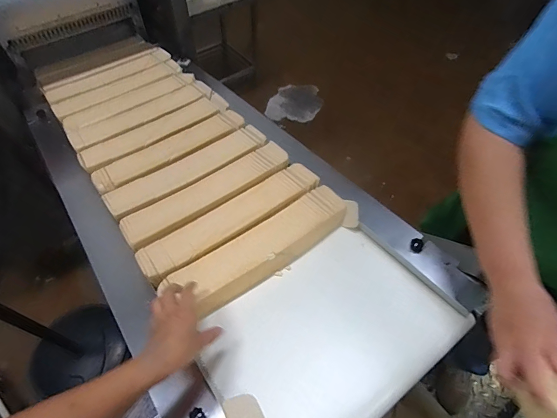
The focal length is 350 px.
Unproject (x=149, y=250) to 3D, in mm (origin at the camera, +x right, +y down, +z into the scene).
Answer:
(-245, 79, 661)

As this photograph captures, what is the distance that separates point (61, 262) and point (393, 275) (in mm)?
1632

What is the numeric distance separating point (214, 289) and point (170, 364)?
177 mm

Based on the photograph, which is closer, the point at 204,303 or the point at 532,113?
the point at 532,113

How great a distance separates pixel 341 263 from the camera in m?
0.67

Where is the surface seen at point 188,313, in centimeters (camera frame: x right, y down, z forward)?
(-12.7, 14.8, 49.5)

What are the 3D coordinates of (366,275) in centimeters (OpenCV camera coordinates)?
(16.4, 12.4, 65.4)

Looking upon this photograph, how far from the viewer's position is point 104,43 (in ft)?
4.25

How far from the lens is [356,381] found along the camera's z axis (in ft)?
1.84

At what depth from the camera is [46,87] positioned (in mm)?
1079

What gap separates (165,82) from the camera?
1.07 metres

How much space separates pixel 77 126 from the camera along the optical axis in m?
0.95

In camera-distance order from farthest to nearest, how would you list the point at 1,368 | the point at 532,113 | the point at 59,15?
the point at 1,368
the point at 59,15
the point at 532,113

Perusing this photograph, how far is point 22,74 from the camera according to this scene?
1185 mm

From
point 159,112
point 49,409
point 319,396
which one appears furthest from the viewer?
point 159,112

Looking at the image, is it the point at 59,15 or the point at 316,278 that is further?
the point at 59,15

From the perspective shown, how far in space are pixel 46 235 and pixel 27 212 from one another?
16.5 cm

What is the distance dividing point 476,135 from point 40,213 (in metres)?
1.64

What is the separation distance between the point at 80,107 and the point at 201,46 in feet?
5.47

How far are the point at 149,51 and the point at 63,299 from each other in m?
1.31

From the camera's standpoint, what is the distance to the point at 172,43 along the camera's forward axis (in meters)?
1.42

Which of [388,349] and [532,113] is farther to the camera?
[388,349]

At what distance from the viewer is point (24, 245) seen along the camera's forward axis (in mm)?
1511
